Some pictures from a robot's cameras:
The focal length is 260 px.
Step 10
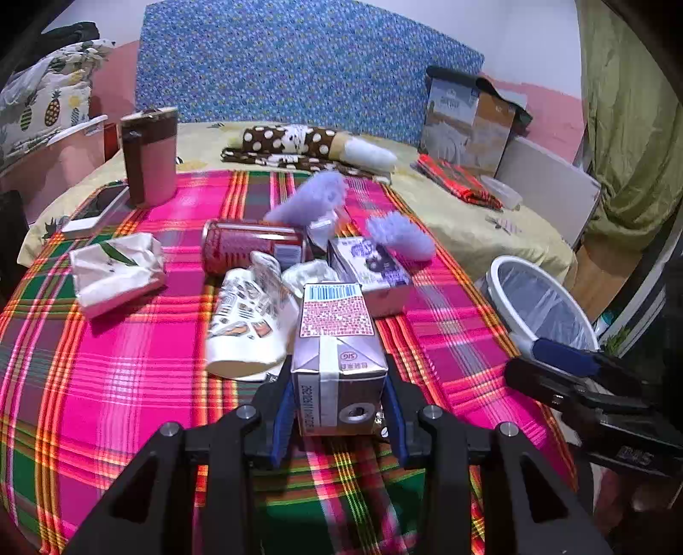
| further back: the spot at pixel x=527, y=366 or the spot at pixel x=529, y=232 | The spot at pixel x=529, y=232. |
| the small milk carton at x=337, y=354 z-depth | 10.2 cm. |
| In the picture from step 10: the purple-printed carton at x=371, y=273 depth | 20.6 cm. |
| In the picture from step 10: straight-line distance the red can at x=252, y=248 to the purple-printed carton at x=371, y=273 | 9.6 cm. |
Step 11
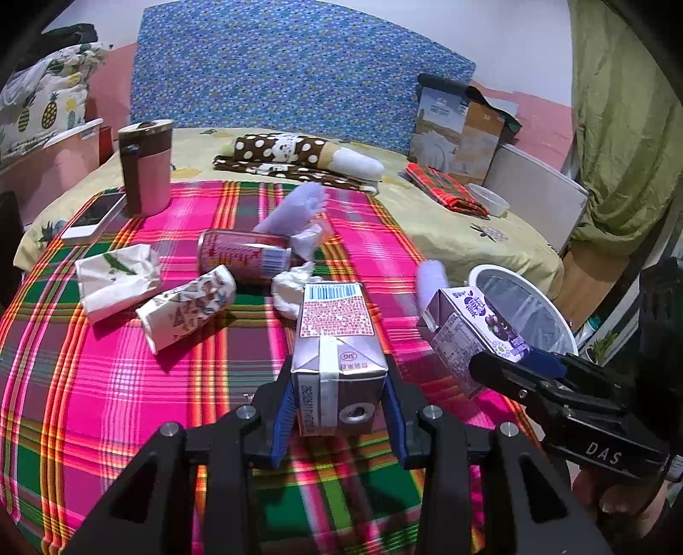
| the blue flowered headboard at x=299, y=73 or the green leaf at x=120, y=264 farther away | The blue flowered headboard. |
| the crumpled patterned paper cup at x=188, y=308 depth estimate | 16.2 cm. |
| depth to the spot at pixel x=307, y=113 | 115.0 cm. |
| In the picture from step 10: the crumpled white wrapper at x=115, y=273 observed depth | 15.1 cm. |
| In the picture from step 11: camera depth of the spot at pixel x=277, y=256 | 22.6 cm. |
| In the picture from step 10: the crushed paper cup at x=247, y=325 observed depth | 16.6 cm. |
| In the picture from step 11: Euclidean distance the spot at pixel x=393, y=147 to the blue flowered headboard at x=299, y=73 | 71.6 cm. |
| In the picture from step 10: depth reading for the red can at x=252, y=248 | 19.4 cm. |
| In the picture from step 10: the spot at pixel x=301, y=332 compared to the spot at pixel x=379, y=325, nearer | The spot at pixel x=301, y=332. |
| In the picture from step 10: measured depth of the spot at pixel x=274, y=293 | 17.1 cm. |
